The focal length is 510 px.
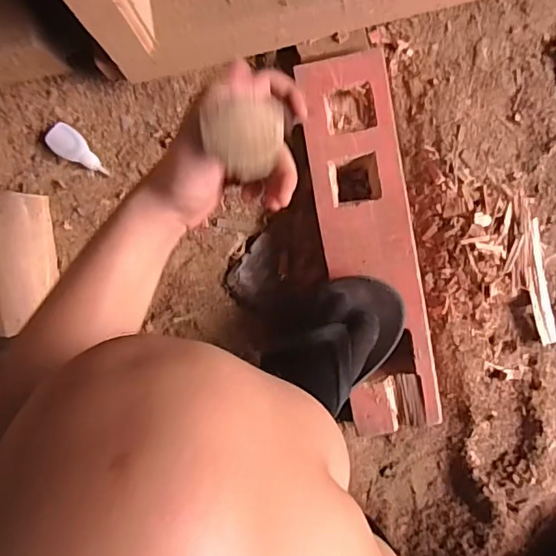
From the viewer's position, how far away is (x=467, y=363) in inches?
23.46

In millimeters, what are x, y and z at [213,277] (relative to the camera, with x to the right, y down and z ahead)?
(-78, -1, 622)

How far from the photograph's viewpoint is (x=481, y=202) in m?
0.568

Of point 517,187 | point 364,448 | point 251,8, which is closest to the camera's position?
point 251,8

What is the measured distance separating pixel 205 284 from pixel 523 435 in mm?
418

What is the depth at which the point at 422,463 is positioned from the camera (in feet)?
2.078

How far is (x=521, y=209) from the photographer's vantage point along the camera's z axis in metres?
0.562

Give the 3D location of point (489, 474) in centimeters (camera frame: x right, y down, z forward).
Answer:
(25.3, 23.5, 61.1)

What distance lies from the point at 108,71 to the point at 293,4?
8.33 inches

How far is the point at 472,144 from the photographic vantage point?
56.8 centimetres

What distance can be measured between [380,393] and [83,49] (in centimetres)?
50.2

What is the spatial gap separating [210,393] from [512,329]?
503 mm

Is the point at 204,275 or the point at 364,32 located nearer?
the point at 364,32

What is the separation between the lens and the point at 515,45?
55.4 centimetres

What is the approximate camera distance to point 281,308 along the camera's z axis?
61.4 cm

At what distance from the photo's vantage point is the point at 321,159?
0.549m

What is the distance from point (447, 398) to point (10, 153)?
0.598 meters

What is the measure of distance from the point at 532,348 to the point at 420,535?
264 mm

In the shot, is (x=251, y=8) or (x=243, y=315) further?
(x=243, y=315)

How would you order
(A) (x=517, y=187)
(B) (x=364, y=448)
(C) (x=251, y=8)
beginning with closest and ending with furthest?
1. (C) (x=251, y=8)
2. (A) (x=517, y=187)
3. (B) (x=364, y=448)

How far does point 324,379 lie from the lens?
56.2 centimetres

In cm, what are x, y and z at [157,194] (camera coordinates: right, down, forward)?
(-8.2, -5.6, 34.6)
